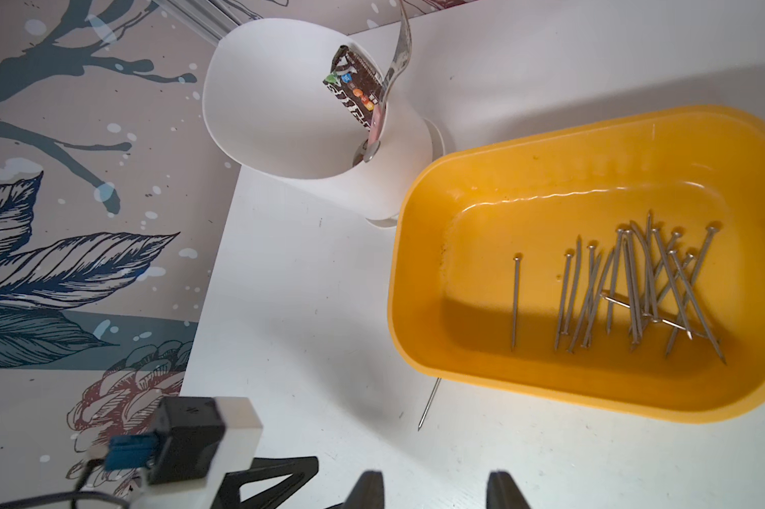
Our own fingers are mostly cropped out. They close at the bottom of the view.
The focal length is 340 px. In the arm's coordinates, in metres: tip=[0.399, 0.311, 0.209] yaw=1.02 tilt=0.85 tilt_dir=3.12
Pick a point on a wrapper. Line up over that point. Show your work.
Wrapper: pixel (357, 93)
Where the gripper would land: (563, 422)
Gap right in the image ≈ -0.128 m
Gap up in the image ≈ 0.251 m
Image right, in the arm's axes = (cos(yaw), sin(yaw)) = (cos(1.02), sin(1.02)) = (0.523, 0.852)
Image up, in the arm's axes = (-sin(yaw), cos(yaw)) = (-0.852, 0.523)
Move = gap right × image right + gap up × image up = -0.128 × (0.523, 0.852) + 0.251 × (-0.852, 0.523) = (-0.281, 0.022) m
Goal = tip + move = (0.399, 0.311) + (-0.281, 0.022) = (0.118, 0.333) m
Distance to move = √((-0.281)² + 0.022²) = 0.282 m
Already lined up (within 0.02 m)? 0.282 ≥ 0.02, so no
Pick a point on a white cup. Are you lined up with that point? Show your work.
White cup: pixel (287, 98)
Where the gripper would land: (563, 422)
Gap right in the image ≈ -0.182 m
Gap up in the image ≈ 0.249 m
Image right, in the arm's axes = (cos(yaw), sin(yaw)) = (cos(1.02), sin(1.02)) = (0.523, 0.852)
Image up, in the arm's axes = (-sin(yaw), cos(yaw)) = (-0.852, 0.523)
Move = gap right × image right + gap up × image up = -0.182 × (0.523, 0.852) + 0.249 × (-0.852, 0.523) = (-0.307, -0.025) m
Goal = tip + move = (0.399, 0.311) + (-0.307, -0.025) = (0.092, 0.286) m
Distance to move = √((-0.307)² + (-0.025)²) = 0.308 m
Lined up (within 0.02 m)? 0.308 ≥ 0.02, so no
